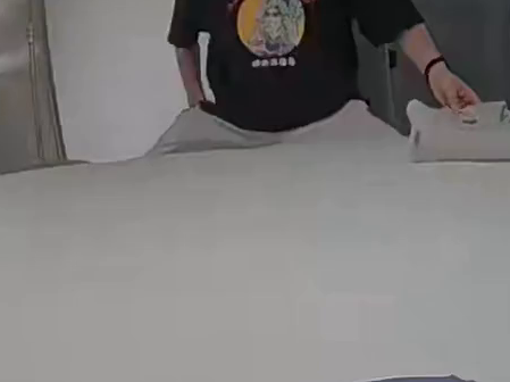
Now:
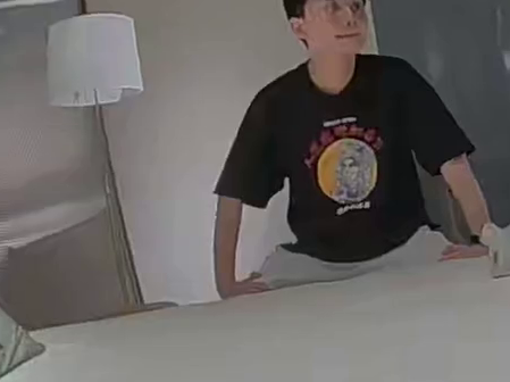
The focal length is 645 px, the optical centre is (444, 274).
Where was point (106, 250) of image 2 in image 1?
[25, 104]
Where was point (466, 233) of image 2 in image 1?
[398, 111]
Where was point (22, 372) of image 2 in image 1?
out of view
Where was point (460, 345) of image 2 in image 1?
[356, 234]
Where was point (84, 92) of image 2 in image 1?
out of view
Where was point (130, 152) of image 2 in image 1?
[66, 7]
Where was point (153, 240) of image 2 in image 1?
[82, 98]
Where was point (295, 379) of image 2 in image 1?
[164, 256]
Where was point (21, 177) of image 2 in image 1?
out of view
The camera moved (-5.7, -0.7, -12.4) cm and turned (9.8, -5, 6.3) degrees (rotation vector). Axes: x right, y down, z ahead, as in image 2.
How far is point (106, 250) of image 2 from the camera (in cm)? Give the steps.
Same point in image 1: (25, 104)
Lens distortion: too large to triangulate
Depth by eye ≈ 264.0 cm
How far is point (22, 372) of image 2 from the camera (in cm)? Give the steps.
Same point in image 1: out of view, so can't triangulate
Depth by eye ≈ 109.9 cm
